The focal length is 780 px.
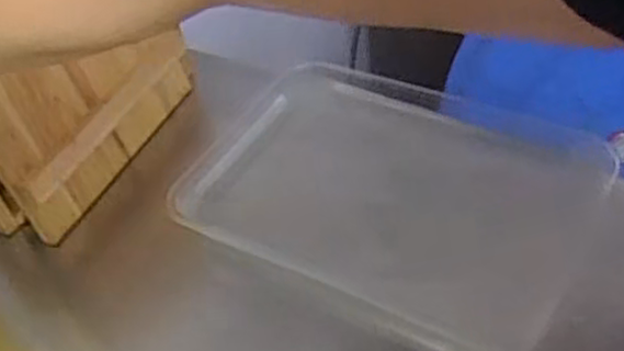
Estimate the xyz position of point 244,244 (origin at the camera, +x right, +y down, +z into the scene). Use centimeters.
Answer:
(-6.9, 7.0, 80.4)

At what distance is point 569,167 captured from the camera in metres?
0.844

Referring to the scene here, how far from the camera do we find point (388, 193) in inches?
33.43

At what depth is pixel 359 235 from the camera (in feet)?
2.654

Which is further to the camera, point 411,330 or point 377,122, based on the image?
point 377,122

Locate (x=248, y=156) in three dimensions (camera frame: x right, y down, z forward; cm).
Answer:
(-7.3, -2.2, 90.8)

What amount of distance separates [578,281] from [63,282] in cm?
65.6

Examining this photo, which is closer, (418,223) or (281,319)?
(418,223)

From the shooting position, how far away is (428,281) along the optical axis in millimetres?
768

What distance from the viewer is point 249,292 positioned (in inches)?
45.65

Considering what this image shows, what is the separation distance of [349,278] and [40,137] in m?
0.364

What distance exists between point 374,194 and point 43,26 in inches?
21.61

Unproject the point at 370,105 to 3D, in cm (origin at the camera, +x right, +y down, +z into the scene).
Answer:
(7.0, -8.3, 93.4)

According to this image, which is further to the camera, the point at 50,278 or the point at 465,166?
the point at 50,278

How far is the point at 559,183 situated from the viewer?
82.7cm

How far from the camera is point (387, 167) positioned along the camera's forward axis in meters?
0.877

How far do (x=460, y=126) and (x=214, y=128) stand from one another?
378 mm

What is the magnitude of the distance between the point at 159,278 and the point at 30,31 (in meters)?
0.795

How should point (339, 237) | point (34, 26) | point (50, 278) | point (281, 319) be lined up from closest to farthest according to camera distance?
point (34, 26), point (339, 237), point (50, 278), point (281, 319)

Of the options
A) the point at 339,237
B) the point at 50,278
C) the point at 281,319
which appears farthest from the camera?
the point at 281,319

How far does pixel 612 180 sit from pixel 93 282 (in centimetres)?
67.0

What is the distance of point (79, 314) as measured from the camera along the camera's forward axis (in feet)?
3.523

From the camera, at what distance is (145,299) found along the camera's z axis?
110.8 centimetres
